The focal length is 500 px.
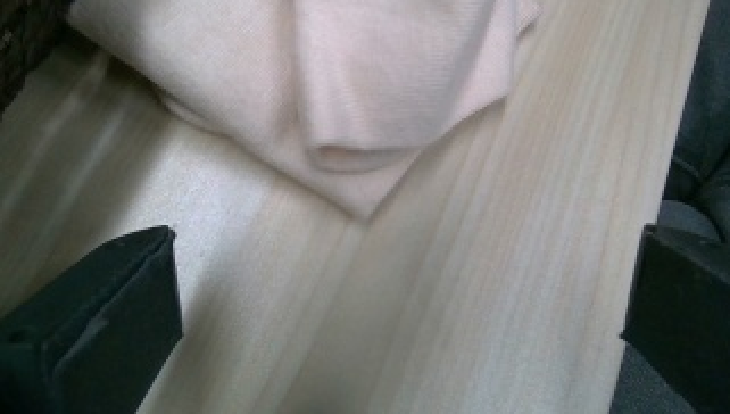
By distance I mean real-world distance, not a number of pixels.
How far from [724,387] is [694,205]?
0.281 m

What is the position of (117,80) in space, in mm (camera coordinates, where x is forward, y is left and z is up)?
(128, 65, 33)

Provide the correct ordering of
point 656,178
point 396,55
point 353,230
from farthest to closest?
point 656,178 > point 353,230 > point 396,55

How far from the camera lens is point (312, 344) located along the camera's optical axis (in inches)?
4.79

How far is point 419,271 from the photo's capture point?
5.22 inches

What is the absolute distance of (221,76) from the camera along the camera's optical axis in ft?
0.370

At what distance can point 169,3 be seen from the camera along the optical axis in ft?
0.350

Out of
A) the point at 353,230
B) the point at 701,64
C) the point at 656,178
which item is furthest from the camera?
the point at 701,64

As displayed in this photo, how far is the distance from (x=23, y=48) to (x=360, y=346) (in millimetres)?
107

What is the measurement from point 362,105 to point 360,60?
10 mm

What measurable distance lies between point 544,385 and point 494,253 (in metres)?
0.037

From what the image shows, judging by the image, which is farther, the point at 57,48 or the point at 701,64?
the point at 701,64

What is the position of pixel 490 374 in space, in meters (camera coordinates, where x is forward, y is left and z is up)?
(0.129, -0.033, -0.044)

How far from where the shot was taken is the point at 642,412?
22.4 cm

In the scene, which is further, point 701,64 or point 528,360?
point 701,64

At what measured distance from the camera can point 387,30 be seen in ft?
0.364

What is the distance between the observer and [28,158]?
0.119 m

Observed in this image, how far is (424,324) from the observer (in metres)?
0.129

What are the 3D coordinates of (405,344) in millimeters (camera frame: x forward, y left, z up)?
(127, -10, -35)

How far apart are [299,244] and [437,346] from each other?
4.5cm

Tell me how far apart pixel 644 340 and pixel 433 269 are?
57mm

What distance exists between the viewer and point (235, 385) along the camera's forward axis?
11.5cm
